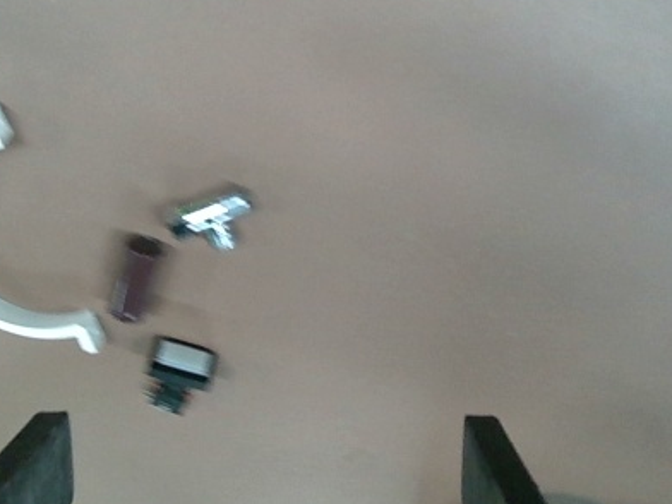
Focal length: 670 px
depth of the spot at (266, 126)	46.4 cm
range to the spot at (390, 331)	54.9 cm
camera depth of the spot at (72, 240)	49.3 cm
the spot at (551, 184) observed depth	50.0 cm
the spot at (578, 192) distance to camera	50.4 cm
